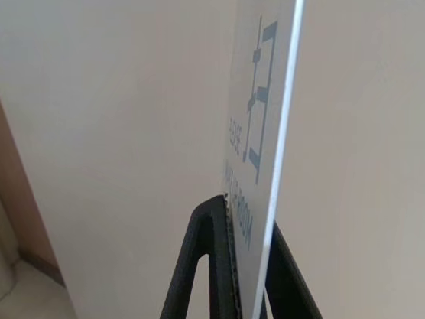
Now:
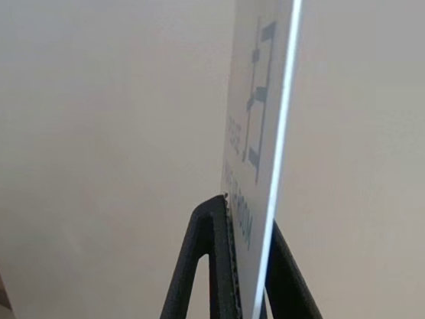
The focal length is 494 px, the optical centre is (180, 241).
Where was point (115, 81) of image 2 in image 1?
[163, 98]
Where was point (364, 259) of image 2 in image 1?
[420, 292]
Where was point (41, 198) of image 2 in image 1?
[94, 201]
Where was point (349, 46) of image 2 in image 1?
[410, 77]
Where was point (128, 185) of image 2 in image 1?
[176, 197]
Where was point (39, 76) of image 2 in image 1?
[89, 88]
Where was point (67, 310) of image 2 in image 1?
[120, 304]
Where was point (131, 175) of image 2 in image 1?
[179, 188]
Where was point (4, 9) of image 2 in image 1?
[54, 23]
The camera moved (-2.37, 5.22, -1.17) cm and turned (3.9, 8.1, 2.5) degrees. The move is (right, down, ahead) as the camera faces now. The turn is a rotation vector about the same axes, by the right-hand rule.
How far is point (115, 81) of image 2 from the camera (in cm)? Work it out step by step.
Same point in image 1: (163, 98)
Lens distortion: small
Without the rotation = (163, 98) rotated by (-3.9, -8.1, -2.5) degrees = (88, 134)
Parallax in y = 134 - 81 = 53 px
Pixels from centre = 134 - 241 = -107 px
Depth = (focal length * move down - pixels from centre * move ahead) / parallax = (494 * 5.22 - (-107) * (-1.17)) / 53 = (2578.68 - 125.19) / 53 = 2453.49 / 53 = 46.3 cm
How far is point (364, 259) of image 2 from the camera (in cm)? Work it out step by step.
Same point in image 1: (420, 292)
Lens distortion: small
Without the rotation = (420, 292) rotated by (-3.9, -8.1, -2.5) degrees = (343, 314)
Parallax in y = 314 - 259 = 55 px
Pixels from centre = 314 - 241 = 73 px
Depth = (focal length * move down - pixels from centre * move ahead) / parallax = (494 * 5.22 - 73 * (-1.17)) / 55 = (2578.68 - (-85.41)) / 55 = 2664.09 / 55 = 48.4 cm
